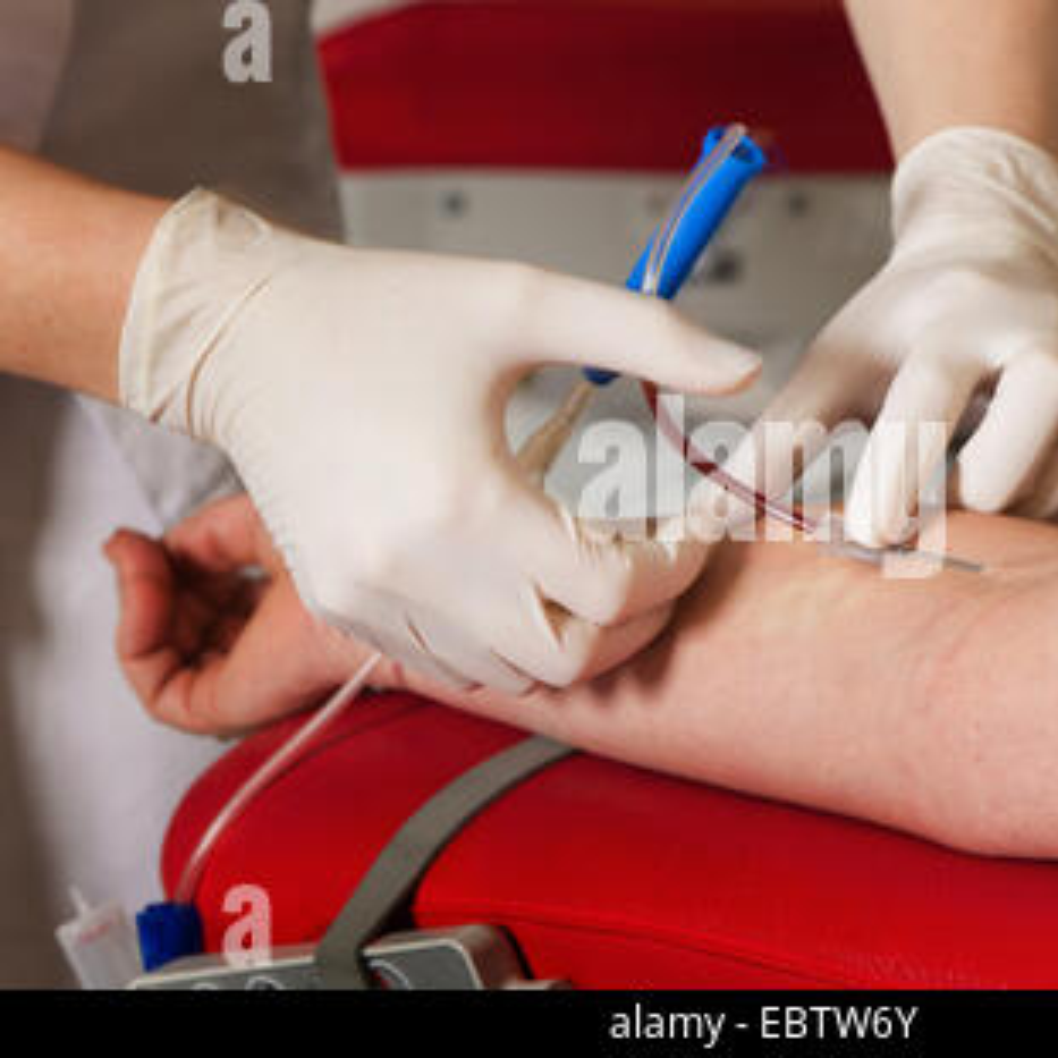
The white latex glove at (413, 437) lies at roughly 75.9 cm from the camera.
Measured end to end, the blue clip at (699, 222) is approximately 8.6 cm.
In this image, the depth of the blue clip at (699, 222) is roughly 74.2 cm.
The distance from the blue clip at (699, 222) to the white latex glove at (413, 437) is 11.0 cm.
